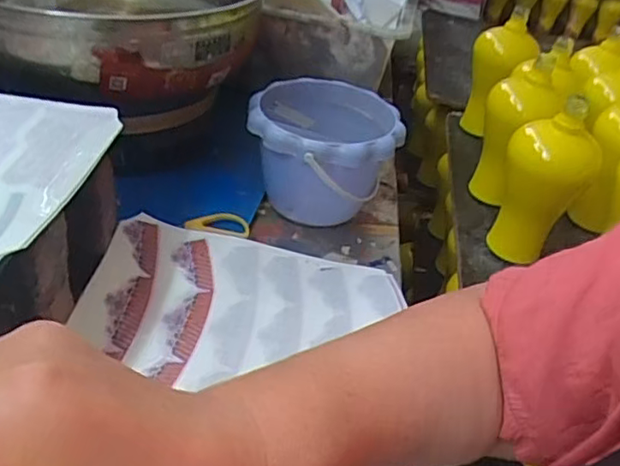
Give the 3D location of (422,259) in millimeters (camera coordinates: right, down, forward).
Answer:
(242, 56, 1288)

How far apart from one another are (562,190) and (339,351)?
1.664 feet

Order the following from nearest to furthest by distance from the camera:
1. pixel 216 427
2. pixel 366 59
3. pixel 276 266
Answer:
1. pixel 216 427
2. pixel 276 266
3. pixel 366 59

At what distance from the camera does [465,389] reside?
30.0 cm

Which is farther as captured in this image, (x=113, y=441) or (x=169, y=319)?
(x=169, y=319)

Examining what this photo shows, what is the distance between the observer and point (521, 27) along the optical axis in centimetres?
104.0

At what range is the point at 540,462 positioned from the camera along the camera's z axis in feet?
1.039

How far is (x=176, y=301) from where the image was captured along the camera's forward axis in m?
0.524

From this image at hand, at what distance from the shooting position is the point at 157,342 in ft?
1.588

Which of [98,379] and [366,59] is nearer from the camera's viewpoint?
[98,379]

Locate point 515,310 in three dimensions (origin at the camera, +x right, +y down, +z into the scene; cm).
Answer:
(10.7, 4.0, 31.1)

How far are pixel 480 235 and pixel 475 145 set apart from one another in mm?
296

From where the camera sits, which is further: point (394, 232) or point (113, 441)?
point (394, 232)

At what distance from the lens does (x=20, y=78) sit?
0.532 metres

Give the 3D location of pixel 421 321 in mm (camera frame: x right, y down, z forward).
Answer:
(60, 48, 324)

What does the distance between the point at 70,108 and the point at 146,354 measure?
0.206m

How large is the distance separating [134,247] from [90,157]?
0.421ft

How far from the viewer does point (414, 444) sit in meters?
0.277

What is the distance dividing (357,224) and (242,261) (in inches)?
5.95

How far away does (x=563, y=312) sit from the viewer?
0.937 feet

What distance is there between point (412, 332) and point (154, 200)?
38.3cm

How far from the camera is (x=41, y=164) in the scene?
1.358 feet

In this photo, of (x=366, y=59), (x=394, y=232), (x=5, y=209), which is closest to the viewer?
(x=5, y=209)
